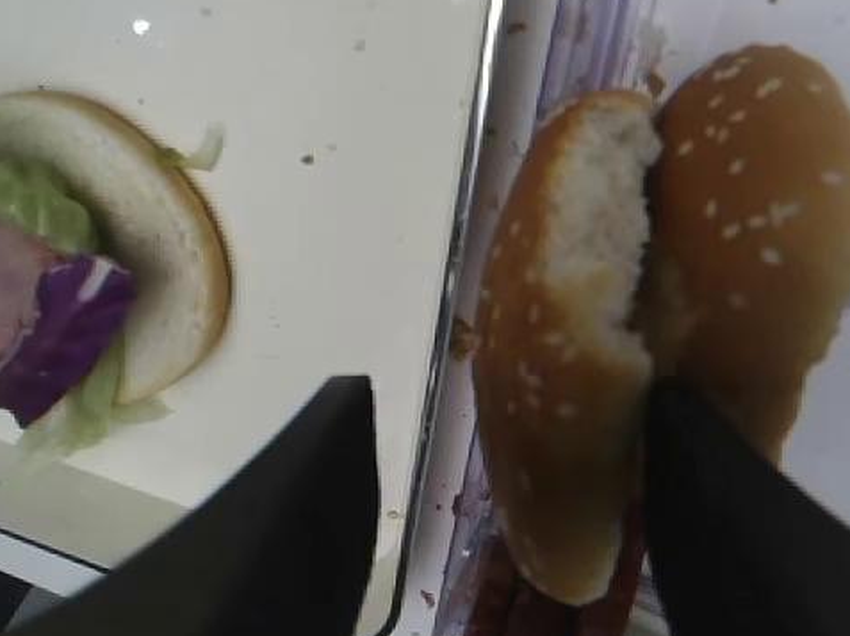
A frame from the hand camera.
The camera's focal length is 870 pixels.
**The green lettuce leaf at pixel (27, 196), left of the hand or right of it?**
Left for the green lettuce leaf at pixel (27, 196).

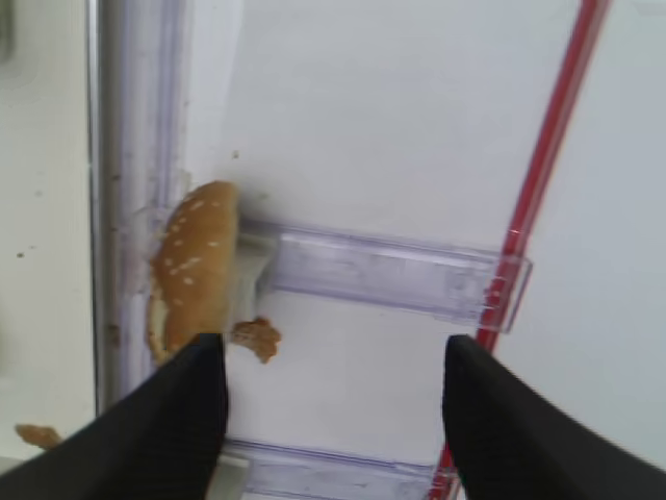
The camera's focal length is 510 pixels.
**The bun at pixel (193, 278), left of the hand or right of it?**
Left for the bun at pixel (193, 278).

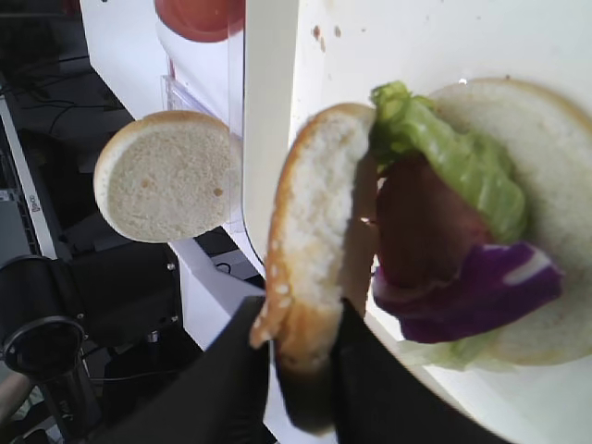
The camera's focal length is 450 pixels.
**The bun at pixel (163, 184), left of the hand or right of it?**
Left for the bun at pixel (163, 184).

